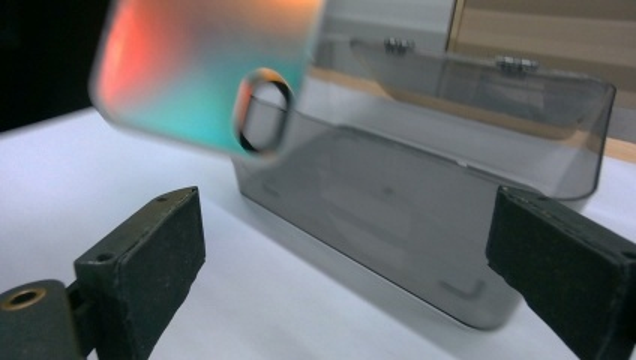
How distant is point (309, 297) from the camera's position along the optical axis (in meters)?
0.20

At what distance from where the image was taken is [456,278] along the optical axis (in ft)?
0.56

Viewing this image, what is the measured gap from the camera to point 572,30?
3.529ft

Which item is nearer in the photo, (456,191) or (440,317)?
(456,191)

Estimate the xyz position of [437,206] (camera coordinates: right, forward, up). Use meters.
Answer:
(0.061, 0.165, -0.014)

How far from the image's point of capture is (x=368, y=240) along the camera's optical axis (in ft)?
0.67

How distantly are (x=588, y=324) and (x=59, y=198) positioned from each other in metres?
0.36

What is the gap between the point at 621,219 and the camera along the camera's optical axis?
250mm

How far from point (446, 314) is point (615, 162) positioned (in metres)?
0.26

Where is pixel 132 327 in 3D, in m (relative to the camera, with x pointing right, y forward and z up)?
(-0.035, 0.062, -0.028)

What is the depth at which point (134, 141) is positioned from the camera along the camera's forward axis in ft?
1.21

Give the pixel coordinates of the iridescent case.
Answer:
(203, 68)

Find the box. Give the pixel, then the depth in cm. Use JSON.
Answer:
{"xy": [465, 150], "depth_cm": 31.9}

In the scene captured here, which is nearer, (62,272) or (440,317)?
(440,317)

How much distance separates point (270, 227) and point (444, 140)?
0.20m

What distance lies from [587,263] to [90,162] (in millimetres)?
396

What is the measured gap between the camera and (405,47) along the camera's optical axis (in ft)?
0.98

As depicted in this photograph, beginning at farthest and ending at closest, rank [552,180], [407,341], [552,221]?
[552,180] → [407,341] → [552,221]

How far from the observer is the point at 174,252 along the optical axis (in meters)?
0.08
